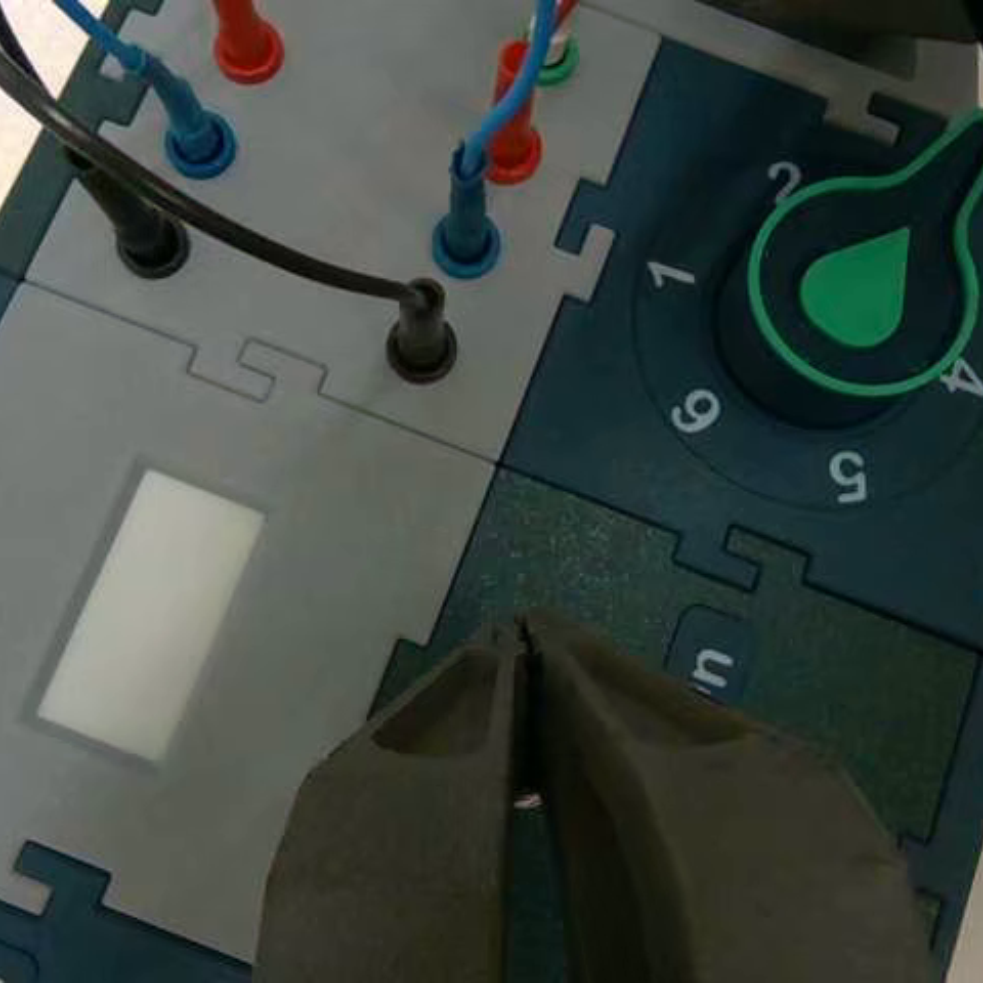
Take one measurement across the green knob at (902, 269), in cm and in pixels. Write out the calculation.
Physical size ~ 3.8 cm
Opposite edges: (862, 179), (946, 369)
Size in the image = sqrt((946 - 862)**2 + (369 - 179)**2) = 208 px
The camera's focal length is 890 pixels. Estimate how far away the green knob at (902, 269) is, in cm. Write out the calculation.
Distance from the camera = focal length * physical size / size in the image = 890 * 3.8 / 208 = 16.3 cm
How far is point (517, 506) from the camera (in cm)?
16.9
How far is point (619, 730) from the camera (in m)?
0.092
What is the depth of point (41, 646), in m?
0.161
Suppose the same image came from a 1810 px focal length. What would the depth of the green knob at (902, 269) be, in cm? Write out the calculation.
Distance from the camera = focal length * physical size / size in the image = 1810 * 3.8 / 208 = 33.1 cm
